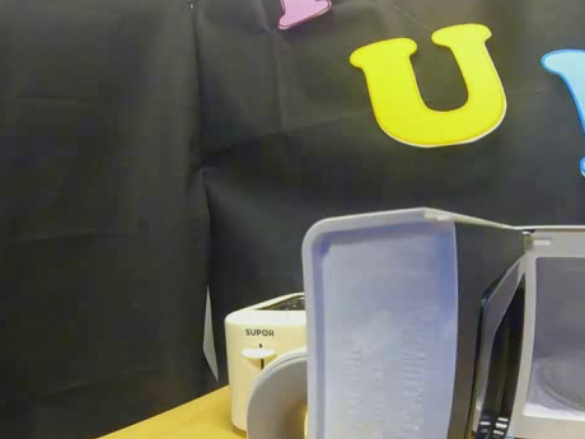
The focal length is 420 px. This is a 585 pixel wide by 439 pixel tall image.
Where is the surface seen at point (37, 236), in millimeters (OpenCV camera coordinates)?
(-468, 12, 677)

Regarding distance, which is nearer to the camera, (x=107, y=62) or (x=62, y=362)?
(x=62, y=362)

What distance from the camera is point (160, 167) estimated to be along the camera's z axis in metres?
0.907

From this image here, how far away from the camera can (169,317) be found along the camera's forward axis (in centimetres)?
84.4

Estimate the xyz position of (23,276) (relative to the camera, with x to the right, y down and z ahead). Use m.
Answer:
(-0.485, 0.095, 0.640)

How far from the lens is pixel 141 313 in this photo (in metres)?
0.799

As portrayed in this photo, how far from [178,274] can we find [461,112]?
69.1cm

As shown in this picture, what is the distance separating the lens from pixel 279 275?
0.850 metres

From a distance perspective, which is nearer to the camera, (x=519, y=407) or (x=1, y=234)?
(x=519, y=407)

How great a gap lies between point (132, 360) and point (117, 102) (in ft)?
2.167

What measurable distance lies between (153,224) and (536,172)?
2.473ft

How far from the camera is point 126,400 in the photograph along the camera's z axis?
72.4 centimetres

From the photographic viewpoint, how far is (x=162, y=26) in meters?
1.003

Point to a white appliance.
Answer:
(263, 354)

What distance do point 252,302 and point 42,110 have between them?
655 mm

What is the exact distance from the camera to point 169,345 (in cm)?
82.9

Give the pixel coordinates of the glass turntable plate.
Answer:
[581,392]

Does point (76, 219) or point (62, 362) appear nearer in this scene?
point (62, 362)

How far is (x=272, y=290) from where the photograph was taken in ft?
2.804
